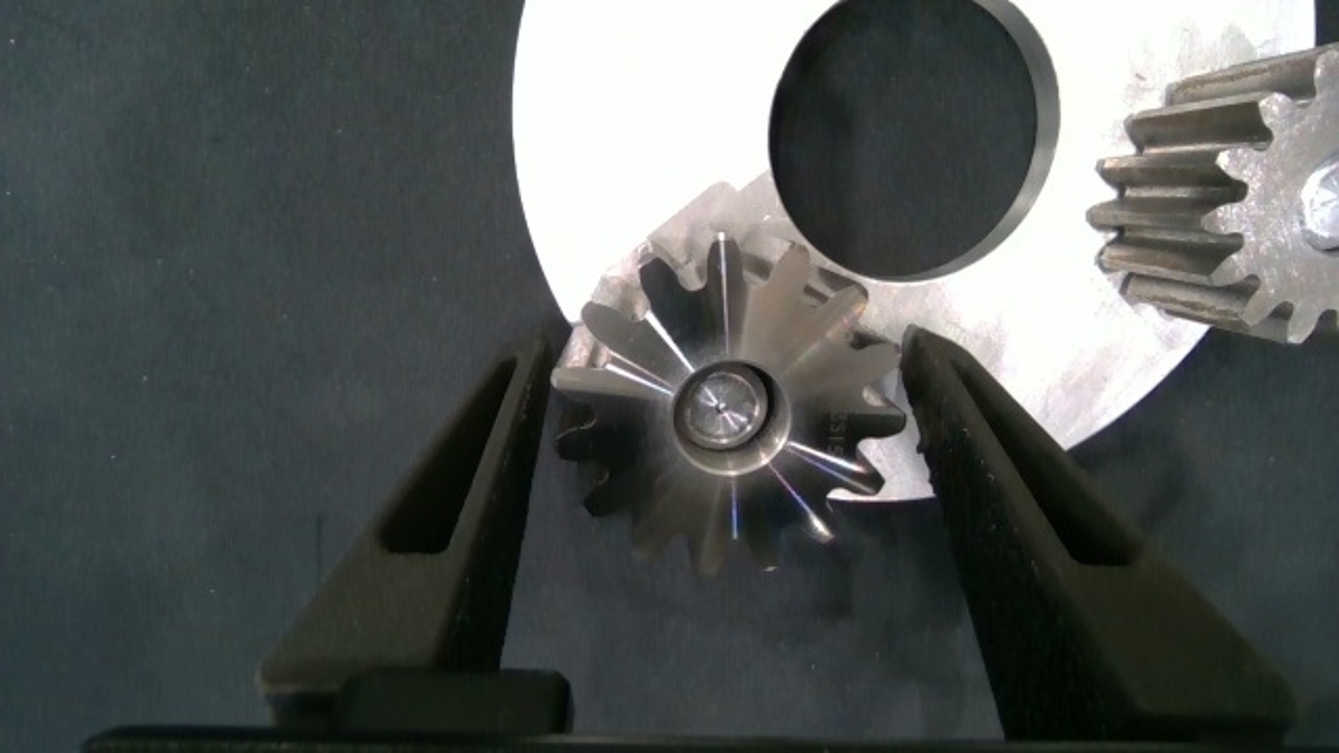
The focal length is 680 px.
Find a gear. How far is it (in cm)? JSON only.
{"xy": [1224, 210], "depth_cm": 10.1}
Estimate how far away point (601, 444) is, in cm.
10.6
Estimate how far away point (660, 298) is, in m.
0.102
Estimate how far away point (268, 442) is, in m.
0.138
